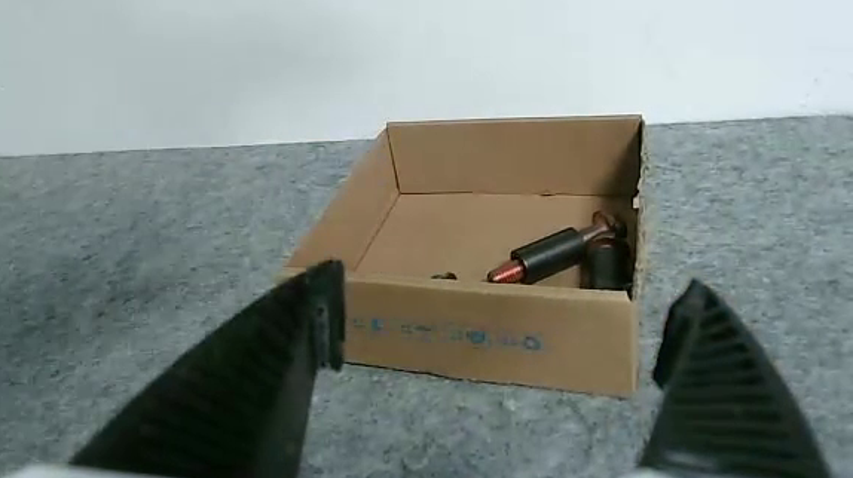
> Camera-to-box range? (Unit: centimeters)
It's roughly 27.2 cm from the lens.
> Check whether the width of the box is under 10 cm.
no
